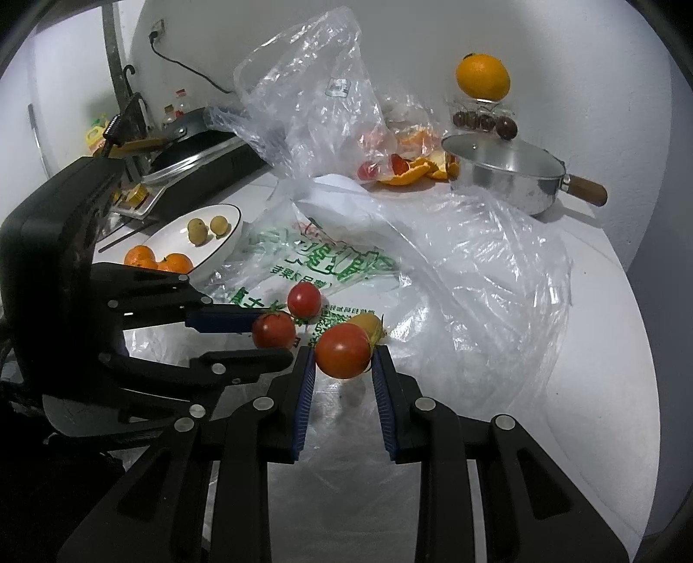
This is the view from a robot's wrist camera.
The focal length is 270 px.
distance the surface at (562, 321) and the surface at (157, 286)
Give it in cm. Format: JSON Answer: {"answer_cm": 22.1}
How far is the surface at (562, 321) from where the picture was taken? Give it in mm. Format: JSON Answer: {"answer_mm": 86}
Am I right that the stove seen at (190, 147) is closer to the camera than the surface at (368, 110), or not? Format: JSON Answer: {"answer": false}
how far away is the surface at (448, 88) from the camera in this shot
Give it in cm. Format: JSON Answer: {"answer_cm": 41.3}
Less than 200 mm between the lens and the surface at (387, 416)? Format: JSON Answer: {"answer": true}
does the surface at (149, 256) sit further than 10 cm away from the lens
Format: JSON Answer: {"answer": true}
